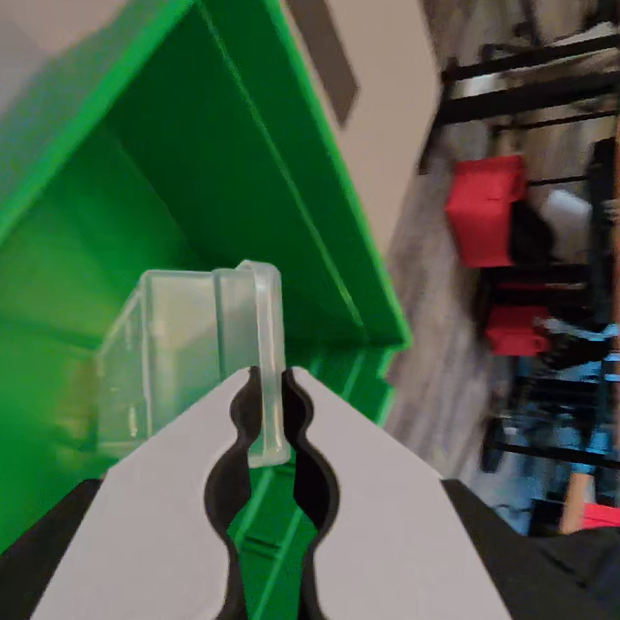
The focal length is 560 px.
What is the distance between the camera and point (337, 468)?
9.4 centimetres

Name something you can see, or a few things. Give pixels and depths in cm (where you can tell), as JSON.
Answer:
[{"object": "green bin", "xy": [13, 337], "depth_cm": 22.9}, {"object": "clear drawer", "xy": [185, 352]}]

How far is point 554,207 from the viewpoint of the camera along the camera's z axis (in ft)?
10.872

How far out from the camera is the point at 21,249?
23.6 cm

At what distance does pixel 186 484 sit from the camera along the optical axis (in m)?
0.087

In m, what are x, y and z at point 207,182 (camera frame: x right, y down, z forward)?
(-0.050, -0.057, 0.284)

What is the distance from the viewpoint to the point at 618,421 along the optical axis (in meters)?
3.251

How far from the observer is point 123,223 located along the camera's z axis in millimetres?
283

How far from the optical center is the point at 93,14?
0.902ft

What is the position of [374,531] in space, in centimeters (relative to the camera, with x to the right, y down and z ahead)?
(1.0, 3.4, 8.0)

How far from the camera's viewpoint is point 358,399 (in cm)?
31.3
